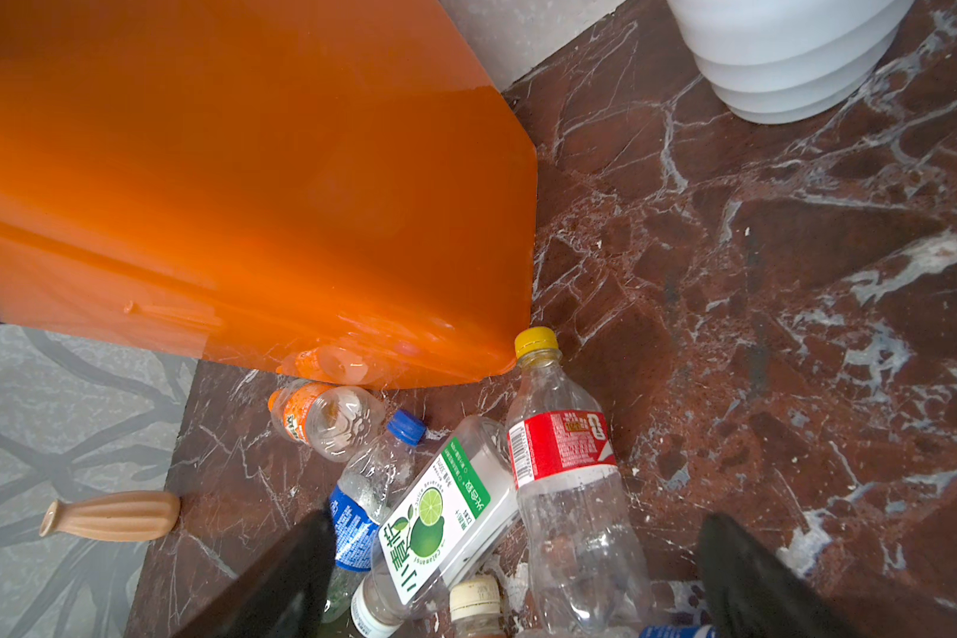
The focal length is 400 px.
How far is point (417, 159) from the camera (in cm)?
23.9
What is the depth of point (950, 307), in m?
0.193
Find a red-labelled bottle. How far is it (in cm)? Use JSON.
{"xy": [560, 453], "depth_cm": 21.8}
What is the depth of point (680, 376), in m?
0.252
